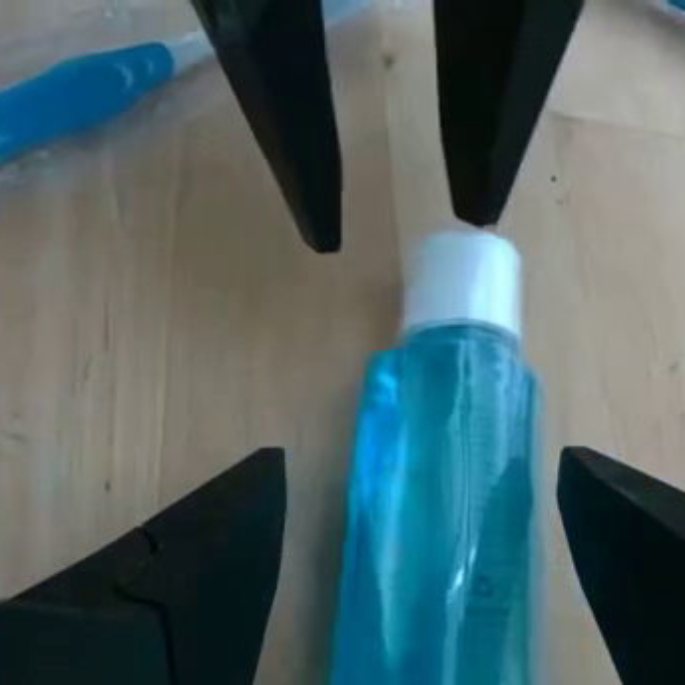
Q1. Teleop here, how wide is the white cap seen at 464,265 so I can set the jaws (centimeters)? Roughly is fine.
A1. 2 centimeters

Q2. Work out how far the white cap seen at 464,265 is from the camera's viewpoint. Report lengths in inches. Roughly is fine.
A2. 5 inches

